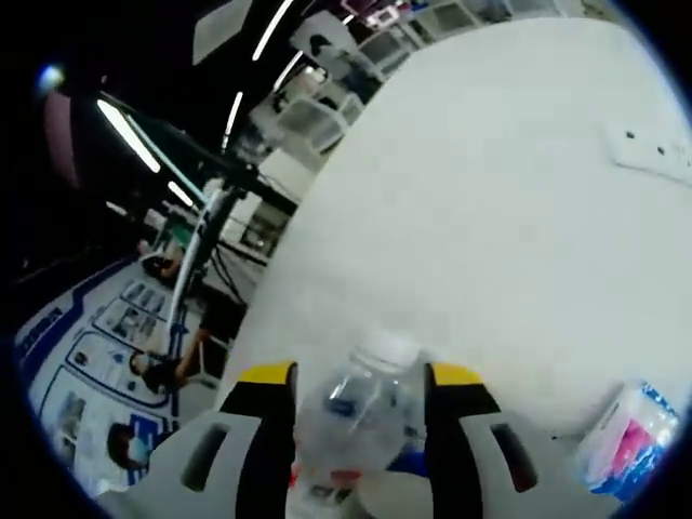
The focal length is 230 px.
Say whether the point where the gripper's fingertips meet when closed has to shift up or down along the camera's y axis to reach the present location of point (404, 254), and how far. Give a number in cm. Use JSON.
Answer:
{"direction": "up", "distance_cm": 6.3}

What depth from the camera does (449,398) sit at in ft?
0.23

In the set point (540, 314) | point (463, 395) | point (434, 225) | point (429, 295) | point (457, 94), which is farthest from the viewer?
point (457, 94)

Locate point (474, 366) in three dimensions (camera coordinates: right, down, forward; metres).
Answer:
(0.066, 0.058, 0.109)

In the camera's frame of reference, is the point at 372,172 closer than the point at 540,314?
No

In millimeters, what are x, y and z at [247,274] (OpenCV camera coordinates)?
(-812, 77, 1552)

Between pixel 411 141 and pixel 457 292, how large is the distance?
8.28 inches

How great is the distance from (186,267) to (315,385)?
0.940 feet

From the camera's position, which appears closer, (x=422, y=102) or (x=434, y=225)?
(x=434, y=225)

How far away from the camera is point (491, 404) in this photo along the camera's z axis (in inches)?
2.49

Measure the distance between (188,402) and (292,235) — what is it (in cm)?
216.4

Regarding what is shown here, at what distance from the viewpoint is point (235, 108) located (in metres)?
3.61

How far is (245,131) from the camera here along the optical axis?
402.5 cm

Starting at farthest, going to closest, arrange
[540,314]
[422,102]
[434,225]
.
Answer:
[422,102], [434,225], [540,314]

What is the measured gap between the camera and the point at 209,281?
147.7 cm

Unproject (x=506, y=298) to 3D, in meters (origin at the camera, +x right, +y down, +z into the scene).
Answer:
(0.087, 0.020, 0.112)

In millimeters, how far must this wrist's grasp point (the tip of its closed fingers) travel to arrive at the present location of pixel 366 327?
53

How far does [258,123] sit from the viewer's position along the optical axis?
4067 millimetres

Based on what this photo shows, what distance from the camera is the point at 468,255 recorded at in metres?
0.14

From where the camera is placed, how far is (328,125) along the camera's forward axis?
1545mm

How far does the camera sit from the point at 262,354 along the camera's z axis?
288mm

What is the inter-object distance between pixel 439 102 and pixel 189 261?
45.3cm

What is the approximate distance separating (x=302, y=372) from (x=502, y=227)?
0.22 m

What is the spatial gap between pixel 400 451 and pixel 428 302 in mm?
102

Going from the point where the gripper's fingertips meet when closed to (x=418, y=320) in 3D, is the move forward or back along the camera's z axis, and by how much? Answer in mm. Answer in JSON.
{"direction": "forward", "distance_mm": 21}

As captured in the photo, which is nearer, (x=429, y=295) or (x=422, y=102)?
(x=429, y=295)

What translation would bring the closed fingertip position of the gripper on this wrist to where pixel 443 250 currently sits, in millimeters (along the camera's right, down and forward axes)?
(52, -65, 32)
